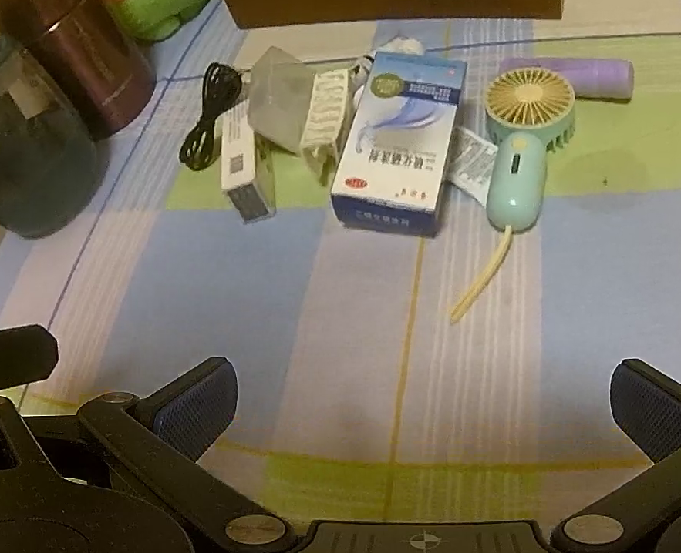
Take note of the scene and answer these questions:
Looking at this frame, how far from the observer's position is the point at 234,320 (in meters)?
0.375

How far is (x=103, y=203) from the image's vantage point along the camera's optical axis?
488 millimetres

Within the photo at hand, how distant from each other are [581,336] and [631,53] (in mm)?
258

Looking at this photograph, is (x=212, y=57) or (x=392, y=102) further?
(x=212, y=57)

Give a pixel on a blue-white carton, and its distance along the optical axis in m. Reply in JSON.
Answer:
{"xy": [399, 148], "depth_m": 0.345}

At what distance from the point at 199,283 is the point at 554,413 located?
0.251m

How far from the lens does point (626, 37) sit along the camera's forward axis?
0.409 m

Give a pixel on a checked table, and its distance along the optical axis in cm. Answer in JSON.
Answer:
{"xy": [657, 248], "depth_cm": 30.7}

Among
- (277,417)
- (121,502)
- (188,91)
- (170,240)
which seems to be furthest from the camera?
(188,91)

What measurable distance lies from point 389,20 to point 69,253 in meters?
0.362

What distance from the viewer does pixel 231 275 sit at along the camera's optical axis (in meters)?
0.397

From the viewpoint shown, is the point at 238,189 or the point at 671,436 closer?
the point at 671,436

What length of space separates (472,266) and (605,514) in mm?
289

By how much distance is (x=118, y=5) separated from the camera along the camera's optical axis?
1.800 ft

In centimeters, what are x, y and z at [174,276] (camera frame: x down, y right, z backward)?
(0.1, -12.2, -41.2)

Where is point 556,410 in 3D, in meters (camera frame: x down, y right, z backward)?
(0.071, 0.110, -0.279)

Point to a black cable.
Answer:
[210,117]

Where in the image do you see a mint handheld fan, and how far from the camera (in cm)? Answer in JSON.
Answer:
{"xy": [522, 148], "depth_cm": 34.0}

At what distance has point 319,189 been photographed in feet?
1.366

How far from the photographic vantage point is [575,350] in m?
0.293

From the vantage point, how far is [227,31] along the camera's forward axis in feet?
1.907
